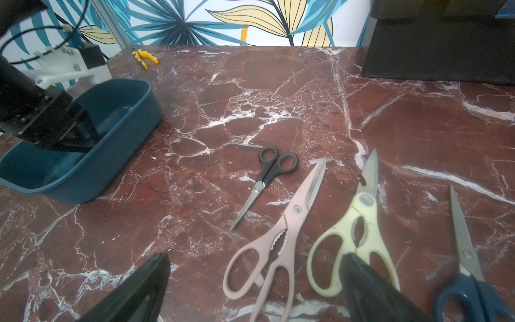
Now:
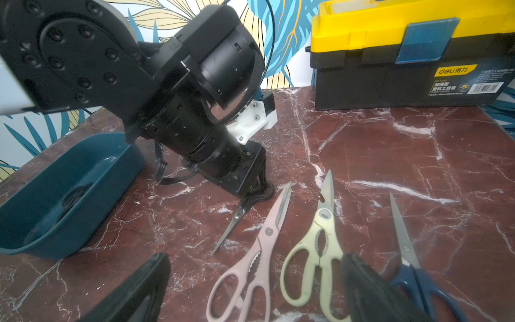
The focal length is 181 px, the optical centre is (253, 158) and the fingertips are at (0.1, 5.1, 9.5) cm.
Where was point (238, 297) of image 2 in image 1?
[258, 274]
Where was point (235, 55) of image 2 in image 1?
out of view
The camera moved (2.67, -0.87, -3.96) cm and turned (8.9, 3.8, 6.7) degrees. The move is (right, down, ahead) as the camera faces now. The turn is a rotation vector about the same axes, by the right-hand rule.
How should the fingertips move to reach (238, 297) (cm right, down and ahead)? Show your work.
Same point in image 1: (258, 274)
Lens distortion: small
Corrected for the turn = (258, 274) rotated by (-8.9, -3.8, -6.7) degrees = (263, 317)
Disparity in x = 263 - 238 = 25 px
Pixels from centre = 263 - 253 = 10 px
Depth = (focal length × move right - pixels from centre × move ahead) / disparity = (181 × 2.67 - 10 × (-3.96)) / 25 = (483.27 - (-39.6)) / 25 = 522.87 / 25 = 20.9 cm
Right of the camera ≈ -1.7 cm
Down from the camera ≈ 15.0 cm
Offset = (right, down, depth) - fingertips = (-1.7, 15.0, 20.9) - (0.1, 5.1, 9.5) = (-1.8, 9.9, 11.4) cm
Is that point where the fingertips would close? no
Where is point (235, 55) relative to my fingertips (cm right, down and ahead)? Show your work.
Same point in image 1: out of view, so can't triangulate
Depth by eye ≈ 15.7 cm
Right of the camera ≈ -1.6 cm
Down from the camera ≈ -8.3 cm
Offset = (right, down, depth) - fingertips = (-1.6, -8.3, 15.7) - (0.1, 5.1, 9.5) = (-1.7, -13.4, 6.2) cm
Is that point where the fingertips would close? no
